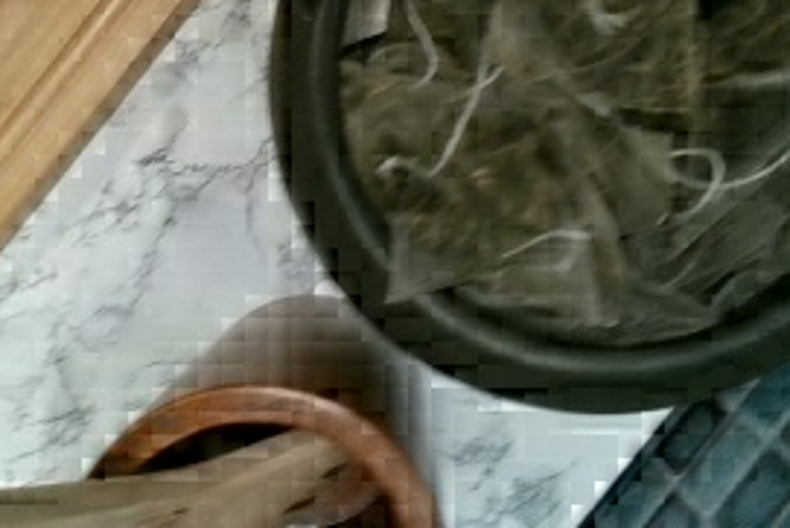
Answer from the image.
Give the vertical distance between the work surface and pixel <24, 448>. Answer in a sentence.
Relative to the work surface, the height of pixel <24, 448> is 0.0 cm.
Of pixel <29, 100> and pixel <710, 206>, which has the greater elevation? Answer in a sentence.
Of pixel <29, 100> and pixel <710, 206>, pixel <710, 206> is higher.
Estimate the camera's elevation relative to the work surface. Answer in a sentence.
The lens's height over the work surface is 35.1 cm.
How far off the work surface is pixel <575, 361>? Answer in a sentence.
Measured up from the work surface, pixel <575, 361> is at 14.2 cm.
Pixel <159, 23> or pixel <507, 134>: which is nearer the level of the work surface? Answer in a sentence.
Of pixel <159, 23> and pixel <507, 134>, pixel <159, 23> is lower.
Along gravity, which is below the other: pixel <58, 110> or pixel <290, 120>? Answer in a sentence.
The one that's lower is pixel <58, 110>.
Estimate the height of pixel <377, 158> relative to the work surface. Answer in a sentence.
Measured up from the work surface, pixel <377, 158> is at 13.9 cm.
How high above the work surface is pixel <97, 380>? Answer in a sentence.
Pixel <97, 380> is 0.0 cm above the work surface.
